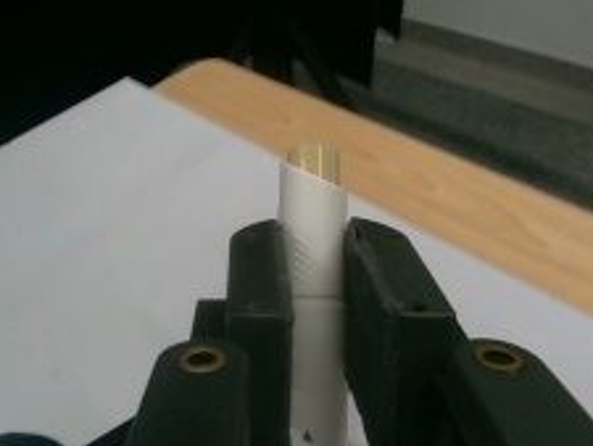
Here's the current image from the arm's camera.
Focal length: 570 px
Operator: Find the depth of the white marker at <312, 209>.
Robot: Approximately 10.0 cm
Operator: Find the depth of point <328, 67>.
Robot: Approximately 145.6 cm
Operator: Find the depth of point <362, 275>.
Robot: Approximately 8.9 cm
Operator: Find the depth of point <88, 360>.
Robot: Approximately 30.7 cm
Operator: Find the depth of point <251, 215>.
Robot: Approximately 38.3 cm
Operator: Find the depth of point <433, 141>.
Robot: Approximately 150.8 cm
